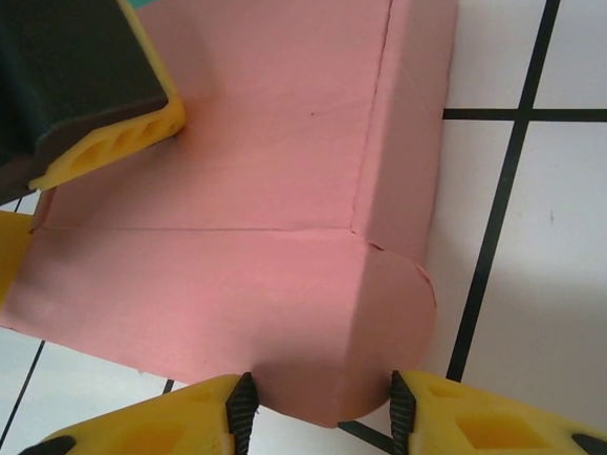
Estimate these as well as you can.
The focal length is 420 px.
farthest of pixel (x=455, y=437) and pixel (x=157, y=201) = pixel (x=157, y=201)
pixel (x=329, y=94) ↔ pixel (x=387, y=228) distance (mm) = 37
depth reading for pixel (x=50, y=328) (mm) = 145
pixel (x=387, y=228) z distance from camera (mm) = 97
